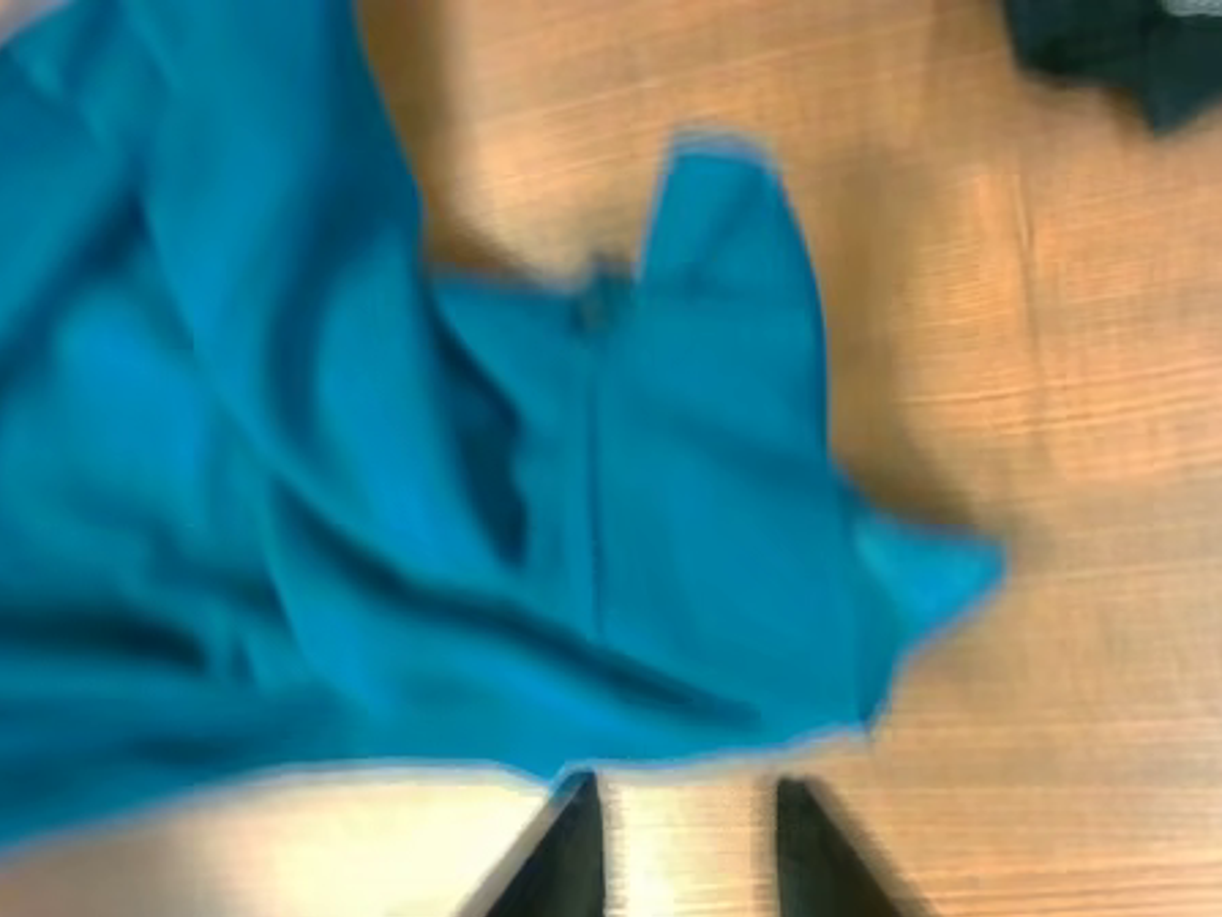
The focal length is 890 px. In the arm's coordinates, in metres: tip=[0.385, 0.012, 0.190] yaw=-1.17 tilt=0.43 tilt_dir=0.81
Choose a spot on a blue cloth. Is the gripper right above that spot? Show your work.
Blue cloth: at (309, 503)
Going straight down, the gripper lands at: (821, 578)
Gap right in the image: about -0.185 m
Gap up in the image: about 0.021 m
Image right, in the arm's axes = (cos(yaw), sin(yaw)) = (cos(-1.17), sin(-1.17)) = (0.390, -0.921)
Image up, in the arm's axes = (-sin(yaw), cos(yaw)) = (0.921, 0.390)
Move = gap right * image right + gap up * image up = -0.185 * (0.390, -0.921) + 0.021 * (0.921, 0.390) = (-0.053, 0.179) m
New position = tip + move = (0.385, 0.012) + (-0.053, 0.179) = (0.332, 0.191) m
Length of the move = sqrt((-0.053)^2 + 0.179^2) = 0.187 m
Lined up (within 0.02 m)? 0.187 >= 0.02, so no
